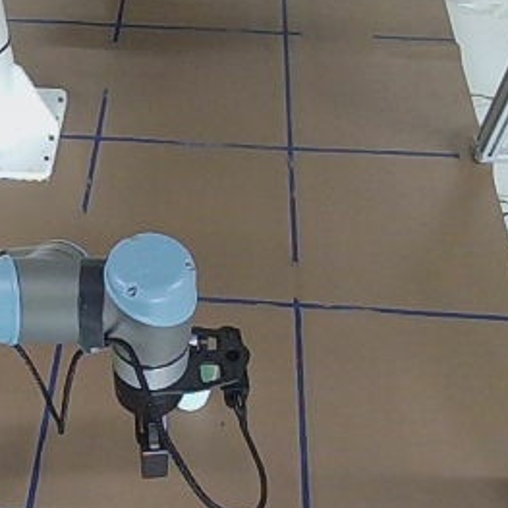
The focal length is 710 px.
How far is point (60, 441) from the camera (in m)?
1.092
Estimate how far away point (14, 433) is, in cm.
110.0
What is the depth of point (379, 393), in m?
1.144
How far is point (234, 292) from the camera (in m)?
1.259
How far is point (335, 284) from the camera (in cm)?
126.6
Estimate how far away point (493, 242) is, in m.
1.323
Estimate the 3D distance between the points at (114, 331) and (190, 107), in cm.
106.9
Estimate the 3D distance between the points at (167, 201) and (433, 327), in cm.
54.1
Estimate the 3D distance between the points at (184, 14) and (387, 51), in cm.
49.5
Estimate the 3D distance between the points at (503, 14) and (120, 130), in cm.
115.9
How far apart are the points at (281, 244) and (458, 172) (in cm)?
41.7
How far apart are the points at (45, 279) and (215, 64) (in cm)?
119.7
